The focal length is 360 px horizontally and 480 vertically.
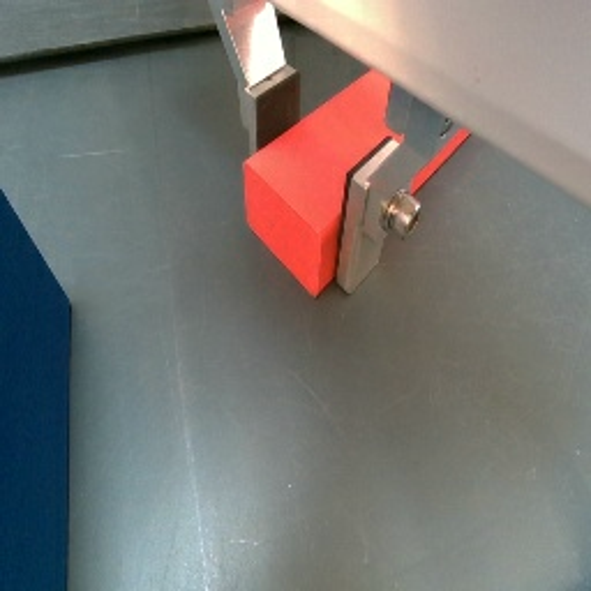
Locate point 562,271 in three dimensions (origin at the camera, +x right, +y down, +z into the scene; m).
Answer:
(0.111, -0.008, 0.145)

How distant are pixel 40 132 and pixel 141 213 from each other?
0.248 ft

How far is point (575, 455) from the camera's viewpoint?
11.1cm

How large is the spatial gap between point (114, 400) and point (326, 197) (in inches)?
3.40

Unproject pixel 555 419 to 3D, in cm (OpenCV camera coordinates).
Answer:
(8.7, 3.0, 11.6)

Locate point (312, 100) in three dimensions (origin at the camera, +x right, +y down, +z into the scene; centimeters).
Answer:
(1.3, -8.1, 19.6)

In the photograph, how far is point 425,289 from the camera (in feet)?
0.458

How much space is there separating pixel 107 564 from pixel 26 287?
0.062 metres

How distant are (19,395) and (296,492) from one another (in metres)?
0.075

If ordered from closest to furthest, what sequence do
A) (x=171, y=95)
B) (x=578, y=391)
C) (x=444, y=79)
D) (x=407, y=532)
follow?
(x=444, y=79)
(x=407, y=532)
(x=578, y=391)
(x=171, y=95)

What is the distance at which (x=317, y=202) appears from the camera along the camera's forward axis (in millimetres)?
123

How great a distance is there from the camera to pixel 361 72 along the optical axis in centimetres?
21.1

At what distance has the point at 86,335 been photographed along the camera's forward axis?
128 mm

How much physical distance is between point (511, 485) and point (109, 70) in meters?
0.243

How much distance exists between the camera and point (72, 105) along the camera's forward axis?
0.192m

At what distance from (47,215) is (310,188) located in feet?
0.378

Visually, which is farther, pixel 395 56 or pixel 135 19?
pixel 135 19

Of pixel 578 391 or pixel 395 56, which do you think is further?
pixel 578 391

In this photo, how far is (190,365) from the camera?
0.123 metres

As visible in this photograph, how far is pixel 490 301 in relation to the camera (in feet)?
0.451

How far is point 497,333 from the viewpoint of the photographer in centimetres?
13.1

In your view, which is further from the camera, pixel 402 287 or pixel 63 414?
pixel 402 287

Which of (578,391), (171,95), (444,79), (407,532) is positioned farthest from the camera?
(171,95)
